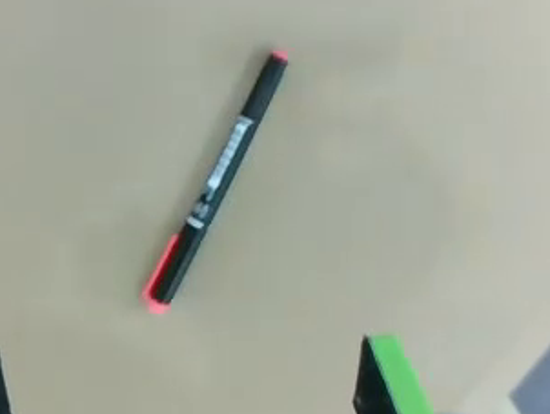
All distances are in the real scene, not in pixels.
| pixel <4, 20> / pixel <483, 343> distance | 0.310 meters |
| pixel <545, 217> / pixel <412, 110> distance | 0.108 meters |
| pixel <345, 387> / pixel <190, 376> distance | 0.086 meters |
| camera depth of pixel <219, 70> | 0.296 meters |
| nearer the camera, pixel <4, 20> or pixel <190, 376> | pixel <4, 20> |
